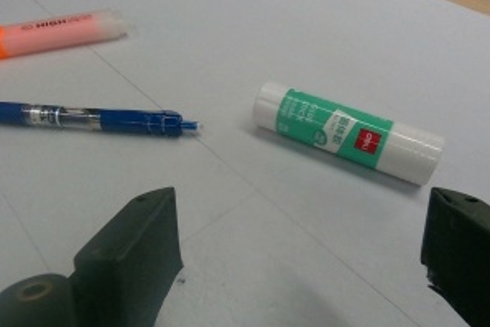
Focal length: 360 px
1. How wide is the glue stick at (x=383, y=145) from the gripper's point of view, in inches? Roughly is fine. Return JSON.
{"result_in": 1}
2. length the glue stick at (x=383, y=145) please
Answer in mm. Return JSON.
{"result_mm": 94}
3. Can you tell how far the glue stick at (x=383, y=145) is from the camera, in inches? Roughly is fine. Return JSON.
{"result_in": 7}
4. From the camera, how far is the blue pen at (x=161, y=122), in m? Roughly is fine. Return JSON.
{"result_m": 0.19}
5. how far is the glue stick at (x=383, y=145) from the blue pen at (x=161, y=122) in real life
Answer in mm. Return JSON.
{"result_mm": 116}
